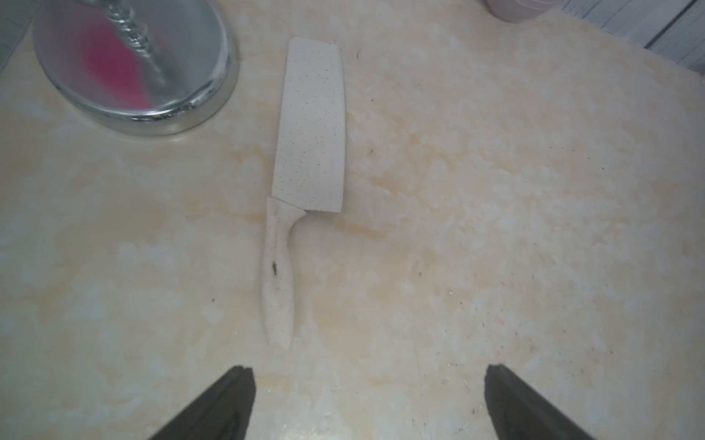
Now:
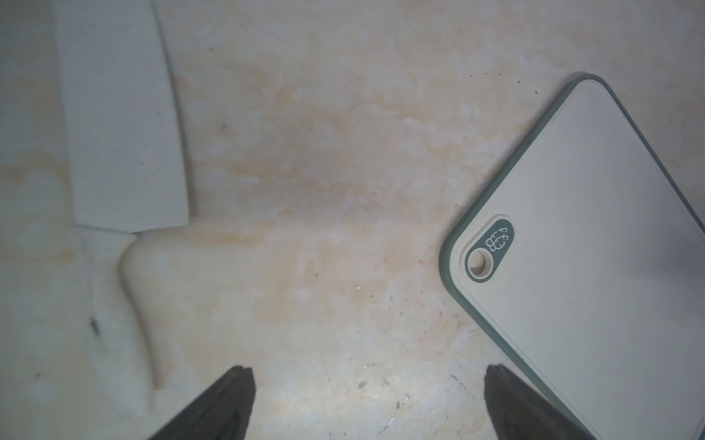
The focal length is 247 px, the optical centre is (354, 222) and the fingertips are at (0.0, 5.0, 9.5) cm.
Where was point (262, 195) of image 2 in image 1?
[390, 204]
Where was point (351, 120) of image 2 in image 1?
[459, 163]
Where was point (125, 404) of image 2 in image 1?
[279, 335]
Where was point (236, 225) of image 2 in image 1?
[368, 221]
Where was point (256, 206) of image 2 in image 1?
[384, 211]
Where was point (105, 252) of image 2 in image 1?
[287, 218]
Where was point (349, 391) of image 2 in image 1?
[433, 383]
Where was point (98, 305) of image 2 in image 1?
[278, 254]
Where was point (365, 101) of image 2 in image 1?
[471, 151]
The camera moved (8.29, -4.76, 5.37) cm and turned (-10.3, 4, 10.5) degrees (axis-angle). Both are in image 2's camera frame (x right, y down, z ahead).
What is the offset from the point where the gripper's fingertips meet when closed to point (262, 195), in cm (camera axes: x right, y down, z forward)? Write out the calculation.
In image 1: (390, 204)
Lens distortion: small
Corrected for the turn = (390, 204) rotated by (10.3, -4, -10.5) degrees = (365, 154)
Shift in x = 365 - 262 = 103 px
Pixels from centre = 365 - 354 = 11 px
Depth = (focal length * move right - pixels from centre * move ahead) / shift = (247 * 8.29 - 11 * 5.37) / 103 = (2047.63 - 59.07) / 103 = 1988.56 / 103 = 19.3 cm
Right of the camera = (x - centre x) * depth / focal length = (262 - 354) * 19.3 / 247 = -7.2 cm
Down from the camera = (y - centre y) * depth / focal length = (195 - 222) * 19.3 / 247 = -2.1 cm
From the fingertips = (right, down, depth) - fingertips = (-7.2, -2.1, 19.3) - (0.0, 5.0, 9.5) = (-7.2, -7.1, 9.8) cm
Between the fingers? no
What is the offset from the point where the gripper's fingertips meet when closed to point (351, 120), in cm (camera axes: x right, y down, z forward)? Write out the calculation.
In image 1: (459, 163)
Lens distortion: small
Corrected for the turn = (459, 163) rotated by (10.3, -4, -10.5) degrees = (429, 98)
Shift in x = 429 - 351 = 78 px
Pixels from centre = 429 - 354 = 75 px
Depth = (focal length * move right - pixels from centre * move ahead) / shift = (247 * 8.29 - 75 * 5.37) / 78 = (2047.63 - 402.75) / 78 = 1644.88 / 78 = 21.1 cm
Right of the camera ≈ -0.2 cm
Down from the camera ≈ -8.3 cm
From the fingertips = (right, down, depth) - fingertips = (-0.2, -8.3, 21.1) - (0.0, 5.0, 9.5) = (-0.2, -13.3, 11.6) cm
Between the fingers? no
